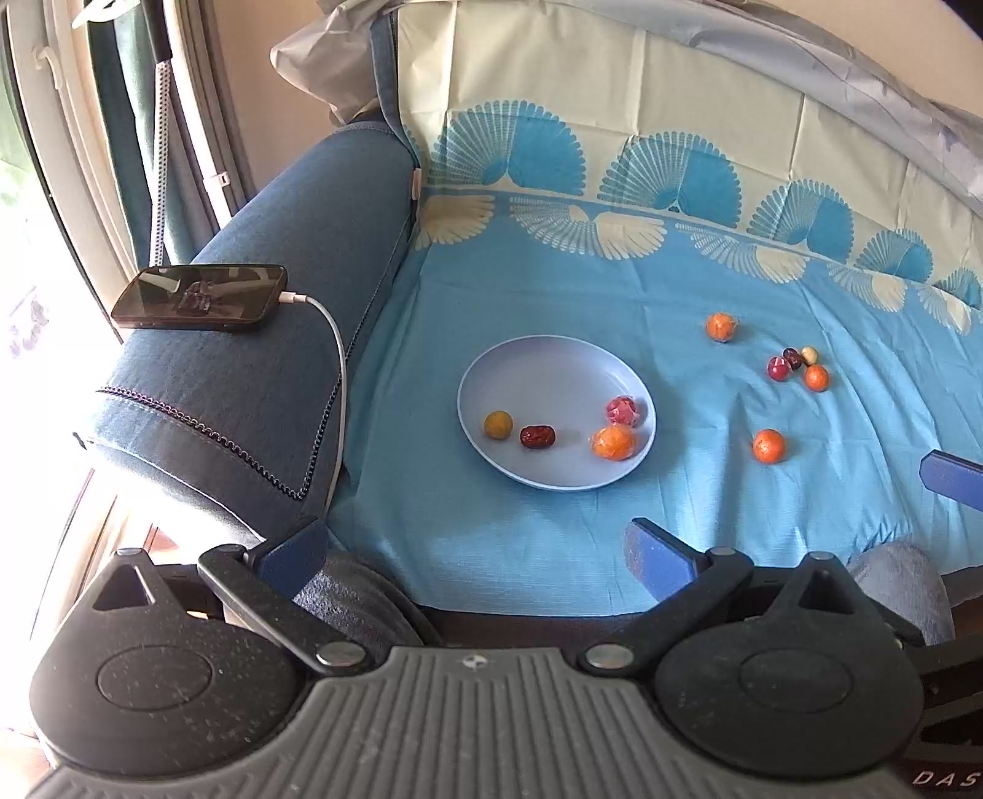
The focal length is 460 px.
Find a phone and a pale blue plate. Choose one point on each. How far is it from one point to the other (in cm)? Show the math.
Phone: pixel (200, 299), depth ≈ 31.6 cm
Pale blue plate: pixel (556, 360), depth ≈ 48.9 cm
Gap in the image plane ≈ 31.3 cm
Depth gap = 48.9 − 31.6 = 17.3 cm
Total distance = √(gap in the image plane² + depth gap²) = √(31.3² + 17.3²) = 35.8 cm
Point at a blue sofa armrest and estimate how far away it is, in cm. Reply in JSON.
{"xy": [277, 308], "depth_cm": 33.8}
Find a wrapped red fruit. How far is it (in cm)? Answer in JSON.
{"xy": [624, 410], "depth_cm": 42.5}
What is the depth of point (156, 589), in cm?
6.8
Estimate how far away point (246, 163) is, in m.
0.869
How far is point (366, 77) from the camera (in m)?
0.609
